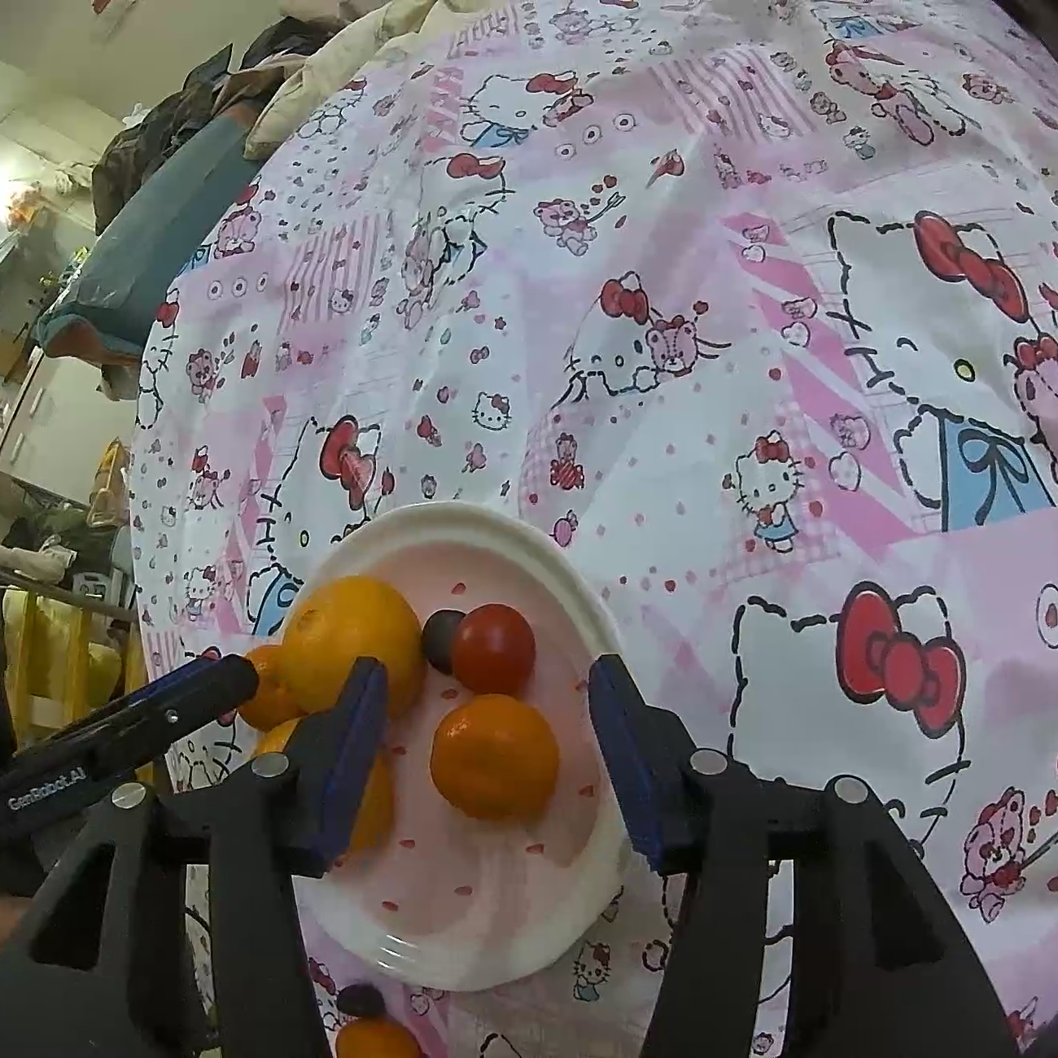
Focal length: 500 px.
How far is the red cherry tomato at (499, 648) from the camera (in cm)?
18.1
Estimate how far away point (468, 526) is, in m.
0.190
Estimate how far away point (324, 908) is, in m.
0.172
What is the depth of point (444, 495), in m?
0.220
